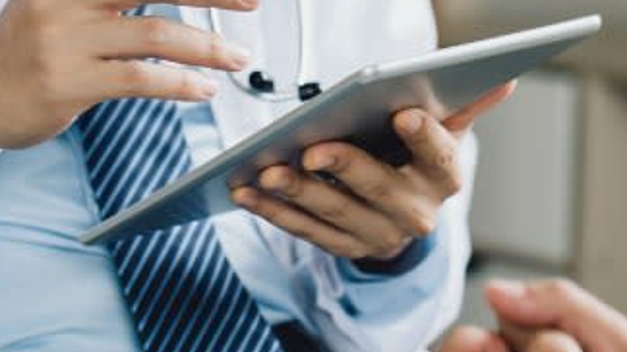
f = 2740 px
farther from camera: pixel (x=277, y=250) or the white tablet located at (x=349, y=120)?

pixel (x=277, y=250)

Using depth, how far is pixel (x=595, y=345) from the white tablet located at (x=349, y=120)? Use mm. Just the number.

169

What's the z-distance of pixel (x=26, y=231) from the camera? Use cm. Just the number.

154.5

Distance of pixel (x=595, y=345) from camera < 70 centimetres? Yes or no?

No

